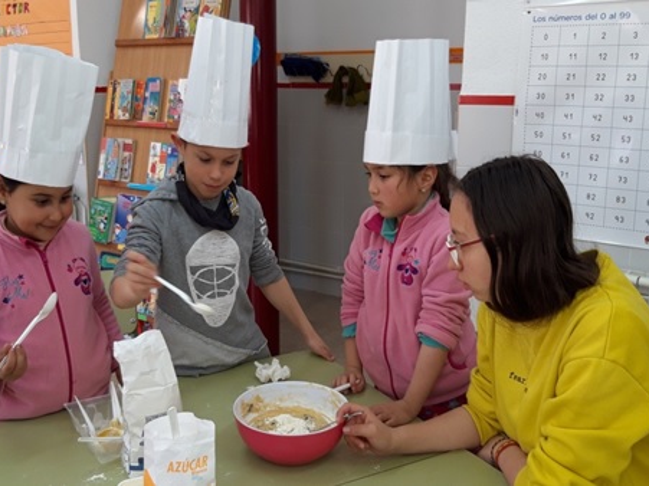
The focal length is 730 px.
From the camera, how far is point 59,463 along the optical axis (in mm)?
1204

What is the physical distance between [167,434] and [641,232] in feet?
4.92

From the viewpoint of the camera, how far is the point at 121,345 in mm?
1138

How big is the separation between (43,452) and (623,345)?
0.96m

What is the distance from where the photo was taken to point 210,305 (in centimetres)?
162

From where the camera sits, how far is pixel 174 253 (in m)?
1.58

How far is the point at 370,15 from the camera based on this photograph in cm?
425

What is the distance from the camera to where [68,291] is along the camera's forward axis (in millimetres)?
1477

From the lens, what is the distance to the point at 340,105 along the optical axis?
4448mm

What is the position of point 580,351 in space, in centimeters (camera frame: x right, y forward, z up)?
(37, 106, -16)

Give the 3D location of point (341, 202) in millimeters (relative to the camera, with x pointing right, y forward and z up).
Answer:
(107, 4574, 258)

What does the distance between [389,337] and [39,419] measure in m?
0.75

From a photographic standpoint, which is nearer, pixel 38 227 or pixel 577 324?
pixel 577 324

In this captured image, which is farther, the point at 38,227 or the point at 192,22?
the point at 192,22

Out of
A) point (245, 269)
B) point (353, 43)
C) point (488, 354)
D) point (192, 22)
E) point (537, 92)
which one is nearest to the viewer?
point (488, 354)

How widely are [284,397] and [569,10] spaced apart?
1.31m

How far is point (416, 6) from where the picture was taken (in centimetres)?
406

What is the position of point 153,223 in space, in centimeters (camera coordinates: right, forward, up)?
(-37, 155, 4)

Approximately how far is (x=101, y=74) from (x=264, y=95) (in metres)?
1.02

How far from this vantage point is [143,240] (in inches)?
60.2

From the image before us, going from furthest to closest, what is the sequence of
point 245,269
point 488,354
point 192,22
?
point 192,22 > point 245,269 > point 488,354

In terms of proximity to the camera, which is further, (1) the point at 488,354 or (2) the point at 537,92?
(2) the point at 537,92

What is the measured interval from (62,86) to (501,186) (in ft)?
2.82
